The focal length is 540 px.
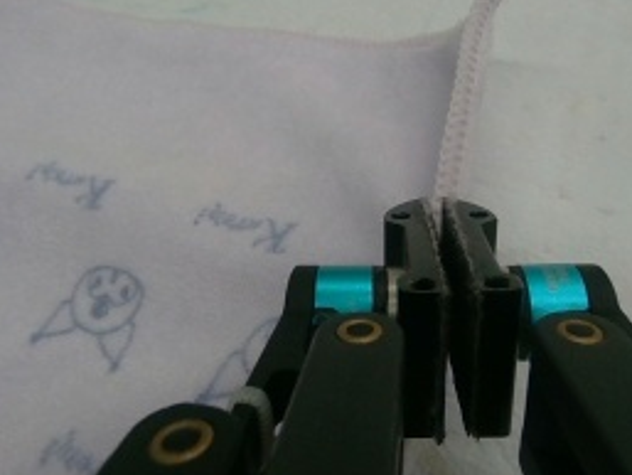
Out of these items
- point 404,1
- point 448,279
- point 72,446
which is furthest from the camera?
point 404,1

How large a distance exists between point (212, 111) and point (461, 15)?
0.292ft

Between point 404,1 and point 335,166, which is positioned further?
point 404,1

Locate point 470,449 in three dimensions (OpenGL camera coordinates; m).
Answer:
(0.033, -0.045, -0.111)

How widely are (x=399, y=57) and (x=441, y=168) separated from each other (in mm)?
56

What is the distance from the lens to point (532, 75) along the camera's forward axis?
0.156 m

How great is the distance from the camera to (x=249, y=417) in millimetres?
63

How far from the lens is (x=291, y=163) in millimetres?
161

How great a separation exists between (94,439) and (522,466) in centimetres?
10.2

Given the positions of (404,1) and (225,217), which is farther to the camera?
(404,1)

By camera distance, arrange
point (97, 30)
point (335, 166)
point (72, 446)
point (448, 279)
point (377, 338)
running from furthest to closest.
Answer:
point (97, 30), point (335, 166), point (72, 446), point (448, 279), point (377, 338)

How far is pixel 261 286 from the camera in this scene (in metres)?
0.143

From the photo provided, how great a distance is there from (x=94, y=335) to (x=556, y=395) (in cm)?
12.3

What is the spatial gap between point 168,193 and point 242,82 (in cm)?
4.6

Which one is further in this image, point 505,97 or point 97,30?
point 97,30

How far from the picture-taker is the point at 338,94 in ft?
0.556

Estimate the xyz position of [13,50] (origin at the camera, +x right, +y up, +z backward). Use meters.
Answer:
(-0.116, 0.073, -0.220)

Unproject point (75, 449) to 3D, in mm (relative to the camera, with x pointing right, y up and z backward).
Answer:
(-56, -50, -134)

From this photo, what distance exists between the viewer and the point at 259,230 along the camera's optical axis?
0.498 ft

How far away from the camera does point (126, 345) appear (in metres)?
0.144

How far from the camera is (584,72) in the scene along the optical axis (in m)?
0.152

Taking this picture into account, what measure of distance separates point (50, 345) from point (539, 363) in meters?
0.130

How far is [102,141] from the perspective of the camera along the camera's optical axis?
0.184m
